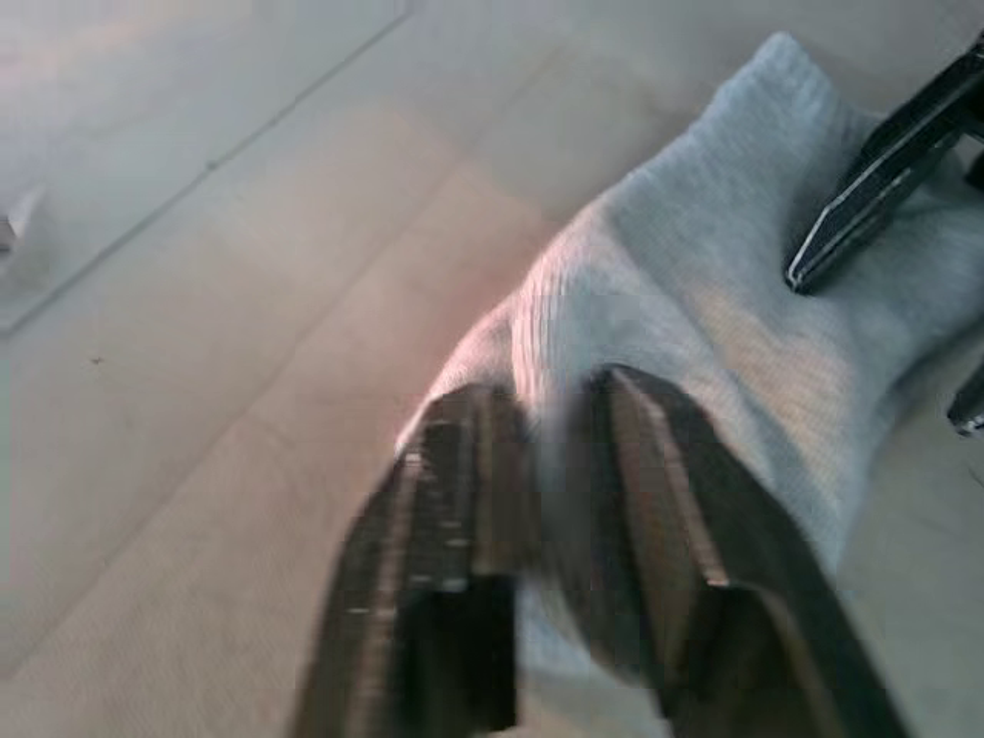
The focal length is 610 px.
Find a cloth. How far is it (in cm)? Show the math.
Pixel: (661, 283)
Edge pixels: (549, 247), (850, 522)
Size in the image = √((850 - 549)² + (522 - 247)²) = 408 px
True size ≈ 7.7 cm
Distance = focal length · true size / size in the image = 610 · 7.7 / 408 = 11.5 cm
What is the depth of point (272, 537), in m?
0.10
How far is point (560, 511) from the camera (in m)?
0.09
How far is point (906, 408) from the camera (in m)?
0.13
